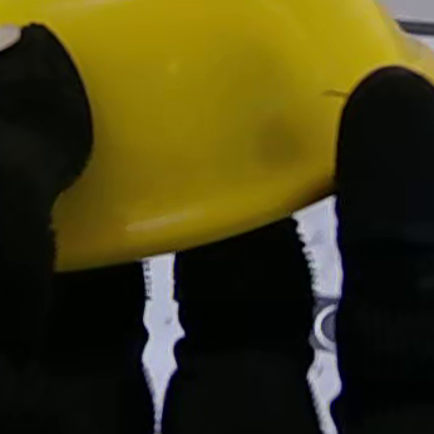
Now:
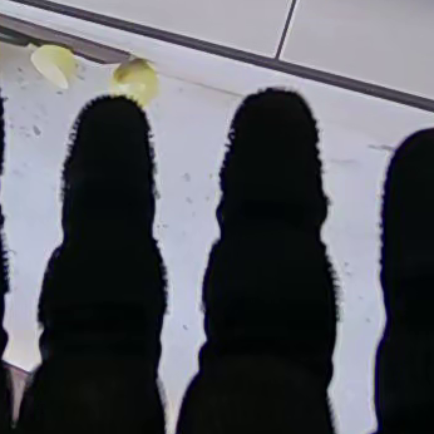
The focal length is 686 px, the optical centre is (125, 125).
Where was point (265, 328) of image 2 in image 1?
on the gripper
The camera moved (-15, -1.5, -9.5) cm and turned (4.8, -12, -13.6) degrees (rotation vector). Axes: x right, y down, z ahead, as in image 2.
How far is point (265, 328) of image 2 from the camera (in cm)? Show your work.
Same point in image 1: it moves with the camera, so can't triangulate
Depth ~ 10.9 cm
